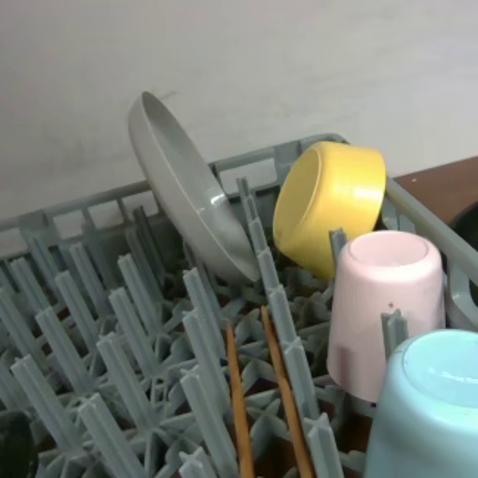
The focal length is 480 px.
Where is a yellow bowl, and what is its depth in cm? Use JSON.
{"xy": [331, 198], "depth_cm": 35.4}
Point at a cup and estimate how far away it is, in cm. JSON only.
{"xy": [458, 378], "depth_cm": 18.1}
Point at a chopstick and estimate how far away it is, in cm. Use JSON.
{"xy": [242, 430], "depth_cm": 29.1}
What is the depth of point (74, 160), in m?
0.574
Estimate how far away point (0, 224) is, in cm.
50.9
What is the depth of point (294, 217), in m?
0.391
